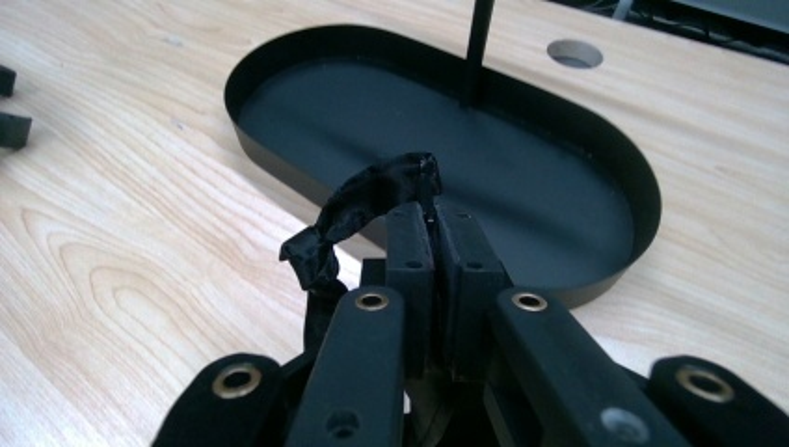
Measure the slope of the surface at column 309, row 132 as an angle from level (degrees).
1
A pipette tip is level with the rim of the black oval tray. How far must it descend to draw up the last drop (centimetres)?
2.6
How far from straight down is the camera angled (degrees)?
37
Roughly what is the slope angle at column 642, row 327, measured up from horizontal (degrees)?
0
